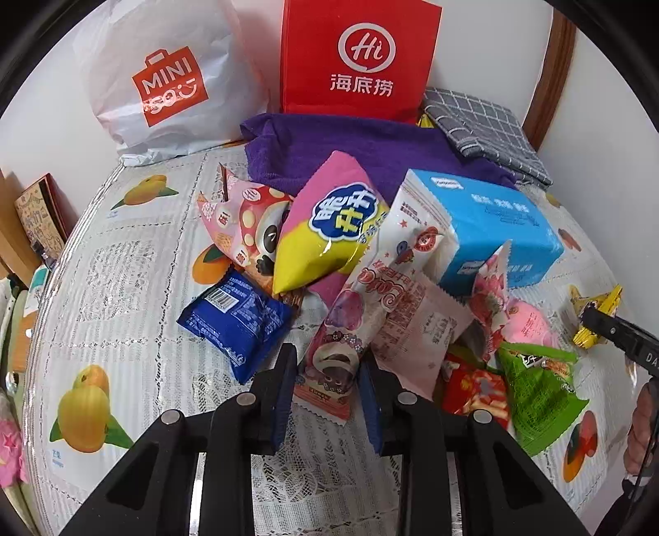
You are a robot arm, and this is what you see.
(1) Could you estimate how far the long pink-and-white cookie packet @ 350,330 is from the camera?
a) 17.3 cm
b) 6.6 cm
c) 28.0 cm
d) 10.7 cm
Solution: d) 10.7 cm
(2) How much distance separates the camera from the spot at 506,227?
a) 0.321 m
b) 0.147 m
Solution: b) 0.147 m
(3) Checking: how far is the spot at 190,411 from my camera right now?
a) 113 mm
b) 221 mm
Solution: a) 113 mm
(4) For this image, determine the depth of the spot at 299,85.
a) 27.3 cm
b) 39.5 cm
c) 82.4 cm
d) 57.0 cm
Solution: a) 27.3 cm
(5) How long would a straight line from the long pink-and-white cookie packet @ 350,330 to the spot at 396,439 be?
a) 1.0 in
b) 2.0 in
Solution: b) 2.0 in
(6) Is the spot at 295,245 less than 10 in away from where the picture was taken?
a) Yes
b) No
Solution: a) Yes
